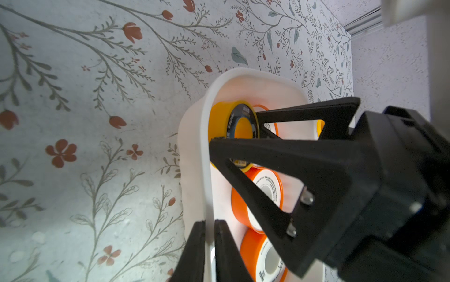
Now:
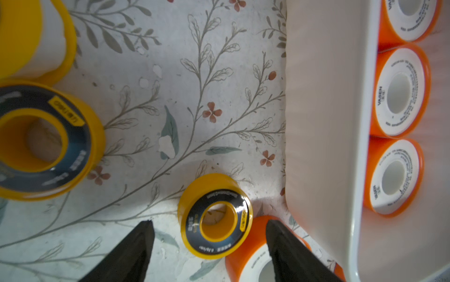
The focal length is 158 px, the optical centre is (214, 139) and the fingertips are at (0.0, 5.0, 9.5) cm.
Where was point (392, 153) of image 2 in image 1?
[268, 242]
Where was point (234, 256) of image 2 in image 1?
out of view
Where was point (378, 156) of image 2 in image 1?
[259, 246]
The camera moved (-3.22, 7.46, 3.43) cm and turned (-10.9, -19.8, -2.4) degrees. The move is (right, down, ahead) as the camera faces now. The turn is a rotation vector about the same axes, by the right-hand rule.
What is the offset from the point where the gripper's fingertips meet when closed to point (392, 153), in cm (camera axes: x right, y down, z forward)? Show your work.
In image 1: (268, 242)
Lens distortion: small, but non-square pixels can throw off triangulation
Estimated depth ~ 14.0 cm
Right of the camera ~ 15.9 cm
Down from the camera ~ 1.1 cm
From the fingertips = (right, down, depth) - fingertips = (15.9, 1.1, 14.0) - (0.0, 5.0, 9.5) = (15.9, -3.9, 4.5) cm
Between the fingers? no
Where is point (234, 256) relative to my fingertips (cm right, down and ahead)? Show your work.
In image 1: out of view, so can't triangulate
Estimated depth ~ 12.5 cm
Right of the camera ~ 1.6 cm
Down from the camera ~ 8.6 cm
From the fingertips = (right, down, depth) - fingertips = (1.6, 8.6, 12.5) - (0.0, 5.0, 9.5) = (1.6, 3.6, 3.0) cm
Between the fingers? no
